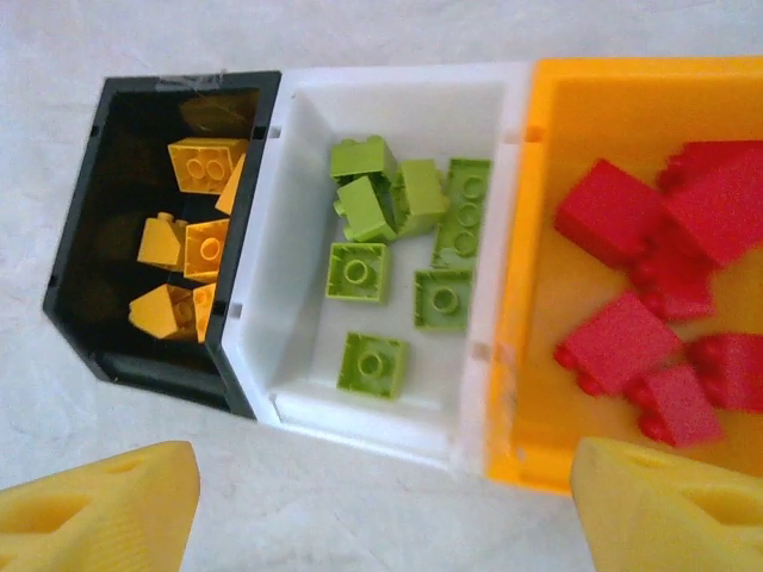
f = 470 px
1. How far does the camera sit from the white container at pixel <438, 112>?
8.8 in.
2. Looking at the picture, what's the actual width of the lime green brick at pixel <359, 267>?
1.3 in.
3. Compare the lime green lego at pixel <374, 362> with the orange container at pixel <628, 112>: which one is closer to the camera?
The orange container.
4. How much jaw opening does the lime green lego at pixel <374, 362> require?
1.3 in.
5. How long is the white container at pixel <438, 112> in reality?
7.1 in.
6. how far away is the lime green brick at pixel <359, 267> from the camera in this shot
10.5 in.
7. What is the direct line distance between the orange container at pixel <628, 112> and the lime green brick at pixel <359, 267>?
5.9 in.
